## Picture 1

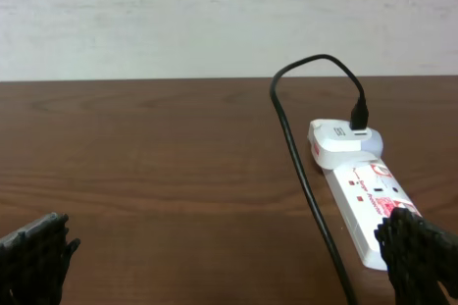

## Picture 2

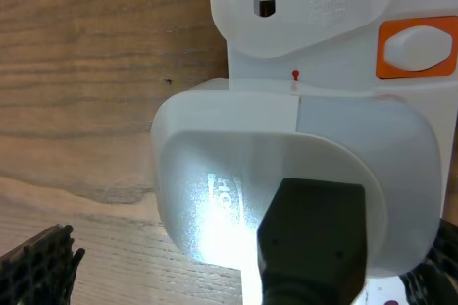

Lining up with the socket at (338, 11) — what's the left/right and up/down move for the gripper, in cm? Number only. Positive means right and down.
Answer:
+3.2, -6.4
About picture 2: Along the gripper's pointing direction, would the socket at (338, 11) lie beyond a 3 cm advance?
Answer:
no
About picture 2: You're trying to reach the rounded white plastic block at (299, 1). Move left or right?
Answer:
right
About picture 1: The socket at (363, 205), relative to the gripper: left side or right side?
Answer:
right
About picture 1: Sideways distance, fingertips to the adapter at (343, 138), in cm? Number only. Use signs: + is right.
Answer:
+13.0
